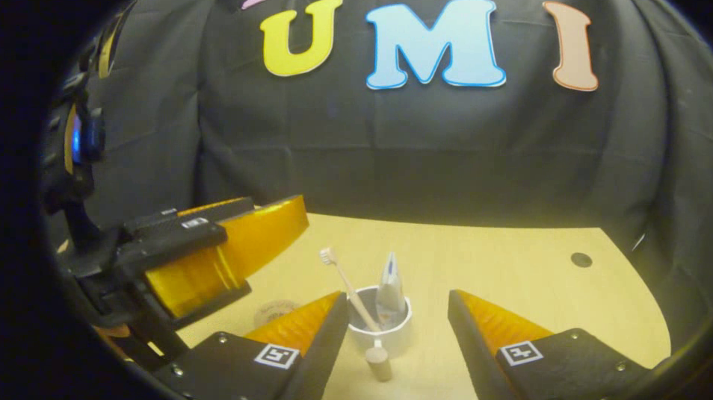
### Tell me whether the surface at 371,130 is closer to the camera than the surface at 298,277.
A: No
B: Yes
A

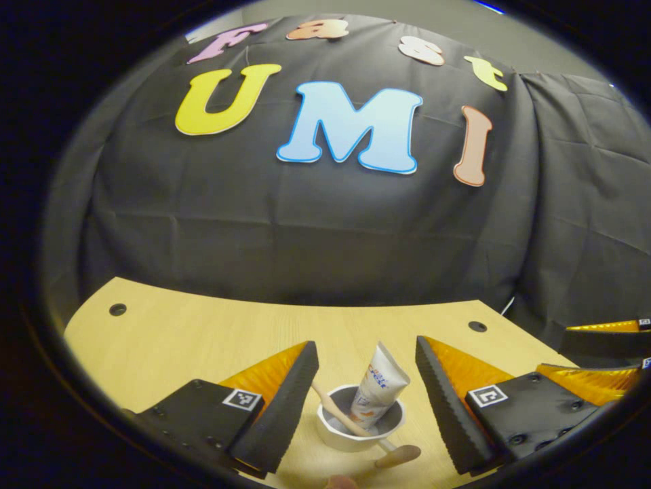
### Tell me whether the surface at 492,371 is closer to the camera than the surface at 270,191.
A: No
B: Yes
B

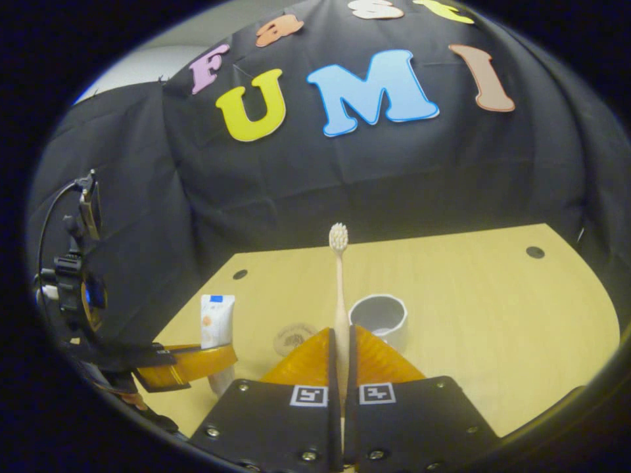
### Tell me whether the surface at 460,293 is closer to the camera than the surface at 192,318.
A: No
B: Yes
B

